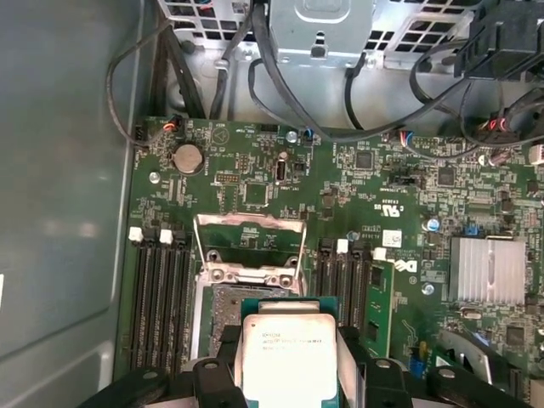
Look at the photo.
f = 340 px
Input: Can you tell how far the finned heat sink seen at (x=487, y=271) is from the camera in cm? Answer in JSON.
Output: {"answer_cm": 21.9}
Input: Which of the point at (x=377, y=337) and the point at (x=403, y=99) is the camera farther from? Answer in JSON.
Output: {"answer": "point at (x=403, y=99)"}
Input: From where this photo was taken, how far away is the motherboard seen at (x=357, y=195) in cm? Answer in JSON.
Output: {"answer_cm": 23.5}
